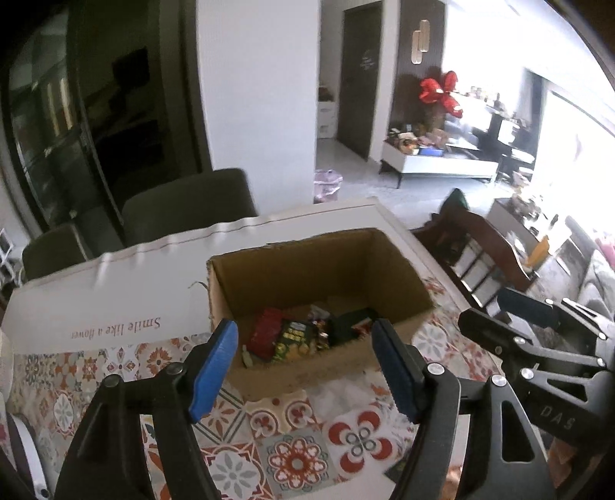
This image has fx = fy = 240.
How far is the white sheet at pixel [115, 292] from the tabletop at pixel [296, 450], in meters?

0.481

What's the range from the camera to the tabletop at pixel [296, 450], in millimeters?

240

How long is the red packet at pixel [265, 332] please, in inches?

3.1

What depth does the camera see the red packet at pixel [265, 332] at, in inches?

12.9

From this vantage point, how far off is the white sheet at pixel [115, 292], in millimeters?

404

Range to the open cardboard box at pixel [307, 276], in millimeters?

344

